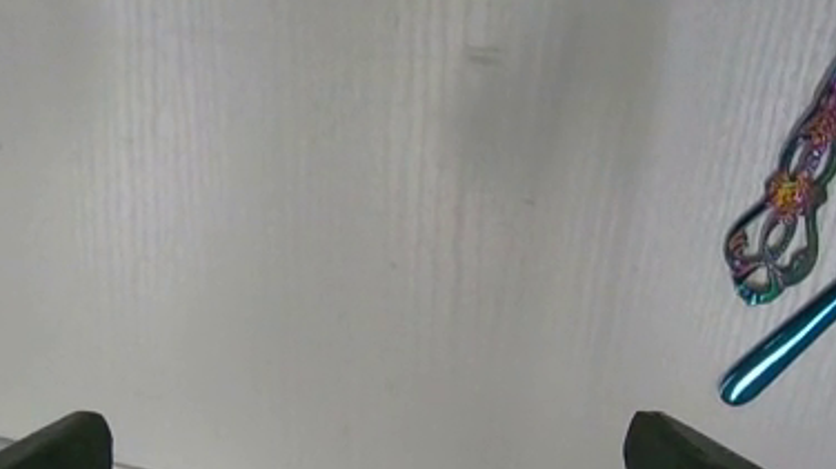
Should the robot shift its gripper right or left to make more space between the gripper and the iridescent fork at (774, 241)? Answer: left
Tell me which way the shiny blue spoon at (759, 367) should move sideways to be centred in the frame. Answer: left
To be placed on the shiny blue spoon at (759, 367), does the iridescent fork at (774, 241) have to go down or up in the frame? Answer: down
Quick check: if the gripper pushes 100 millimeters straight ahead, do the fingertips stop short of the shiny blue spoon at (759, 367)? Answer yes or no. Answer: no
